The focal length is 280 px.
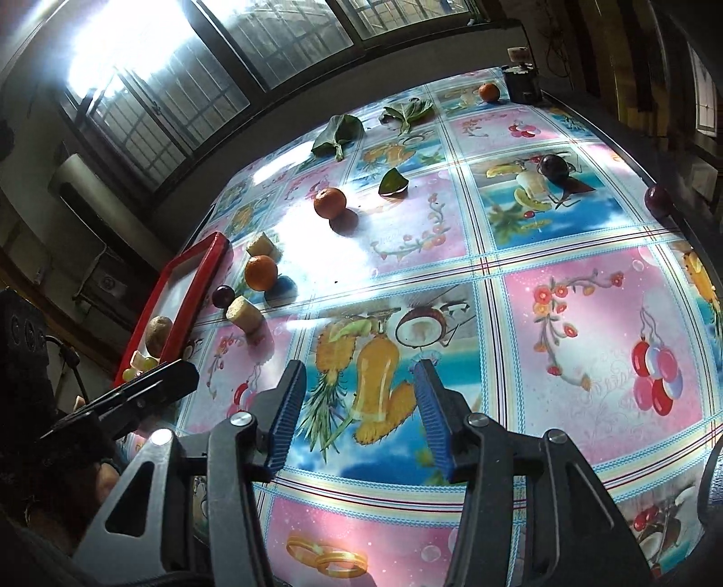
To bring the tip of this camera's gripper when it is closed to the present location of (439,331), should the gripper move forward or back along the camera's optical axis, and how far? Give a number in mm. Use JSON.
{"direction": "forward", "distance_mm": 32}

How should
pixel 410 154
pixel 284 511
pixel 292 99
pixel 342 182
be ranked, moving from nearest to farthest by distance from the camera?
pixel 284 511
pixel 410 154
pixel 342 182
pixel 292 99

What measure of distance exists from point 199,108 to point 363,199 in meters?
1.748

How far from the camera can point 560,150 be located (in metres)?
0.194

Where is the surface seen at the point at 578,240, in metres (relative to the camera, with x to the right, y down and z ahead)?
(0.149, -0.039, 0.142)

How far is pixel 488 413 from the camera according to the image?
0.119m

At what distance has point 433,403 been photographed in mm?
86

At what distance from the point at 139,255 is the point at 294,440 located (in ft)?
6.599

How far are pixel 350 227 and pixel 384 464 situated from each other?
0.700 ft

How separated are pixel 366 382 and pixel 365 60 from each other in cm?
130.4

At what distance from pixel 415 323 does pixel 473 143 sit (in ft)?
0.772

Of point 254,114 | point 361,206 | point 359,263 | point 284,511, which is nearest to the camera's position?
point 284,511

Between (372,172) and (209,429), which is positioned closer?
(209,429)

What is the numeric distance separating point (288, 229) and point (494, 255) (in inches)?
9.74

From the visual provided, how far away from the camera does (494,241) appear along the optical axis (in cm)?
17.8

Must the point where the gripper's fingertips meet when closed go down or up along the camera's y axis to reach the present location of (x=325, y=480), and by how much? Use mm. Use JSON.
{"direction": "down", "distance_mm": 69}

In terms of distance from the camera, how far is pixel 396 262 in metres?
0.212

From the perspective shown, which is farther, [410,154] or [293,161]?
[293,161]

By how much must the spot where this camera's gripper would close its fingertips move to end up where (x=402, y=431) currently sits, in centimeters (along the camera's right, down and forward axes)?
(2.2, 3.5, 0.6)

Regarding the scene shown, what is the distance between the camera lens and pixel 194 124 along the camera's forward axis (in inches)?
51.71

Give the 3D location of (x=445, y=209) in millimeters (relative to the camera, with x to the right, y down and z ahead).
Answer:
(75, -75, 222)

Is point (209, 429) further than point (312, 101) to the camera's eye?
No

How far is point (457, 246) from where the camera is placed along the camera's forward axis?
0.192m

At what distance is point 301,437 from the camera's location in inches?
6.28

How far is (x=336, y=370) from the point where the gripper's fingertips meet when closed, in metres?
0.054

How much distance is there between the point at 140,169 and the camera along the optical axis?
5.016 feet

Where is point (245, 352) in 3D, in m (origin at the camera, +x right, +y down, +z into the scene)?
(-0.103, 0.050, 0.237)
